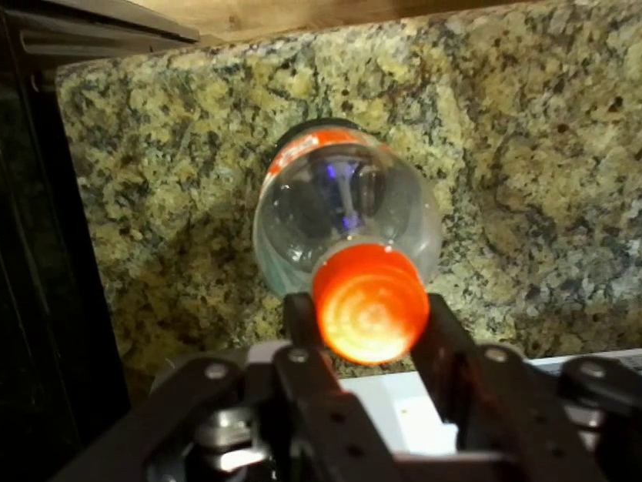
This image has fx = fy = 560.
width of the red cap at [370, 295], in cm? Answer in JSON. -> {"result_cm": 3}
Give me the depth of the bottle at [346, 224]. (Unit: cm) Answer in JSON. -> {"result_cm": 19}
